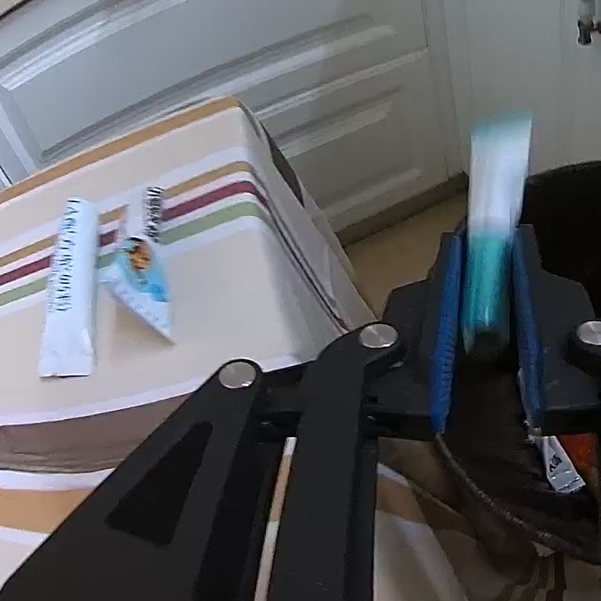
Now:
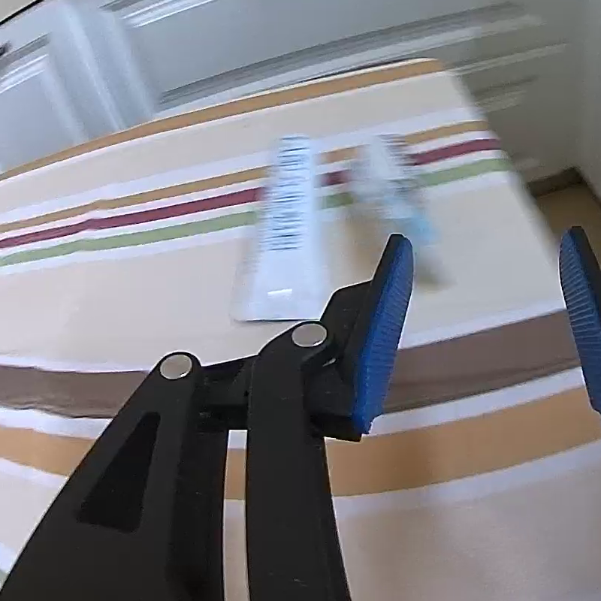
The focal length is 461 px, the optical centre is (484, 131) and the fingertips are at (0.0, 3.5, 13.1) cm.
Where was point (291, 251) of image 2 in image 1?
[64, 311]
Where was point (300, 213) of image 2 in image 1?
[70, 276]
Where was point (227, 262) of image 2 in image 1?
[36, 323]
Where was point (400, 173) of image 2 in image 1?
[148, 230]
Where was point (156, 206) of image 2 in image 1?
out of view
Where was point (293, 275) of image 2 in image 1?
[66, 333]
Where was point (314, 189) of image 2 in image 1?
[90, 251]
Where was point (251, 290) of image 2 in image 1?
[42, 349]
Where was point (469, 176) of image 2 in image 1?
[215, 225]
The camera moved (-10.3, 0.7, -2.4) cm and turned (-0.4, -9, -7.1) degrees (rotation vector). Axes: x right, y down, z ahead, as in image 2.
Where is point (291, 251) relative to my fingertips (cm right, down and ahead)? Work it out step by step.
Match in image 1: (64, 311)
Lens distortion: too large to triangulate
Depth ~ 20.3 cm
Right of the camera ~ -9.3 cm
Down from the camera ~ 5.8 cm
From the fingertips = (right, down, depth) - fingertips = (-9.3, 5.8, 20.3) - (0.0, 3.5, 13.1) = (-9.3, 2.3, 7.2) cm
Between the fingers? no
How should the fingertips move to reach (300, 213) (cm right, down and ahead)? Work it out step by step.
Match in image 1: (70, 276)
Lens distortion: too large to triangulate
Depth ~ 21.7 cm
Right of the camera ~ -9.3 cm
Down from the camera ~ 4.1 cm
From the fingertips = (right, down, depth) - fingertips = (-9.3, 4.1, 21.7) - (0.0, 3.5, 13.1) = (-9.3, 0.6, 8.6) cm
Between the fingers? no
